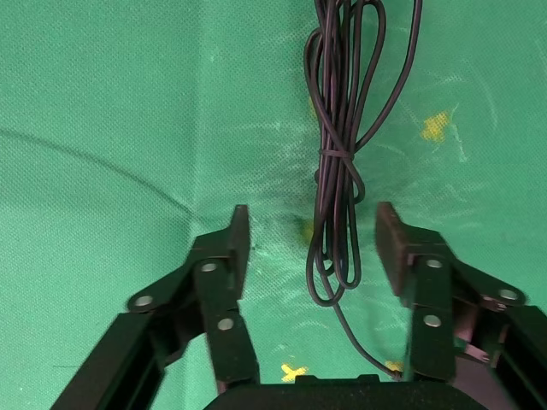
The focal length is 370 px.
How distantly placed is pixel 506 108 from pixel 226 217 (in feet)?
0.471

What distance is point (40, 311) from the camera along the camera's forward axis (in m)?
0.186

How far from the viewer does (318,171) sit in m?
0.171

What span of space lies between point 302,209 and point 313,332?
7.0 centimetres

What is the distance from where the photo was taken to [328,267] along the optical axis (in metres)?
0.175

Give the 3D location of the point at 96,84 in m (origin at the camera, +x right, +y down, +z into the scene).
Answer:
(-0.074, -0.051, 0.159)

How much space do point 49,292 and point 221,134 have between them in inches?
4.49

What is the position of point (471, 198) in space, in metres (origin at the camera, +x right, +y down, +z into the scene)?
(0.100, -0.003, 0.184)

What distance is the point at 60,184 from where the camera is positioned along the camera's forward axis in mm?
170

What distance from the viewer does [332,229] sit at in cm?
16.5

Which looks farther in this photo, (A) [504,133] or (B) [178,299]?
(A) [504,133]

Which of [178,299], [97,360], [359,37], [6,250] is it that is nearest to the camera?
[97,360]

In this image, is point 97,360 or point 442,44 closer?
point 97,360

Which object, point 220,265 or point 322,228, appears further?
point 322,228

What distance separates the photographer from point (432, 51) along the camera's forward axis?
0.537 ft

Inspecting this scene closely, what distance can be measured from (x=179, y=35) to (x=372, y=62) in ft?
0.268

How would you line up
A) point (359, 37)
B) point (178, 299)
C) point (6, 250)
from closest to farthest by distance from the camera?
point (178, 299)
point (359, 37)
point (6, 250)

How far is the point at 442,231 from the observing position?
18.7 cm

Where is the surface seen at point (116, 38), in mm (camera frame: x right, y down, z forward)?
(-64, -68, 155)

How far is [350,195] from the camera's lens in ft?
0.532

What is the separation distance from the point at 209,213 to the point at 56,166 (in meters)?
0.069

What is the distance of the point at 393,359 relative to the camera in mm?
207

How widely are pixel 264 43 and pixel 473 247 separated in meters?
0.145
